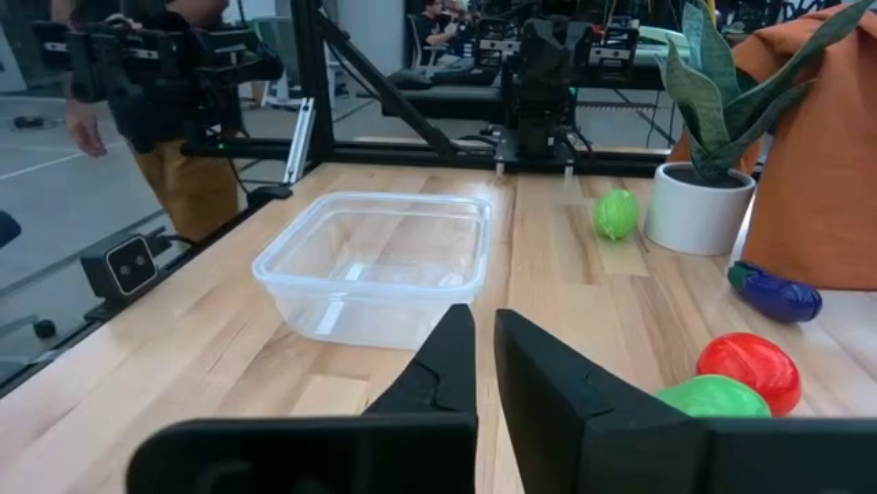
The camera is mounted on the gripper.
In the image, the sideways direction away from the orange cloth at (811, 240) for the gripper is left.
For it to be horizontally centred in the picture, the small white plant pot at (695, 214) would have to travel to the left.
